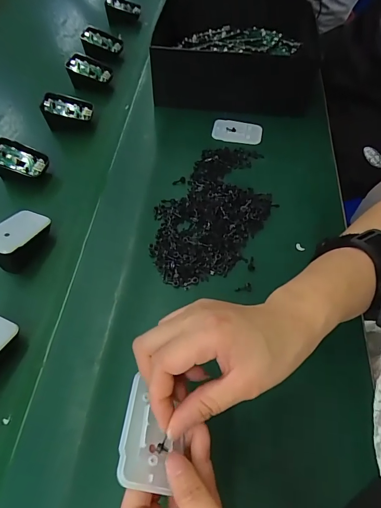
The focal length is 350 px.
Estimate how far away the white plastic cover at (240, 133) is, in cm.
51.3
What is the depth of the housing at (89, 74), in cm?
56.5
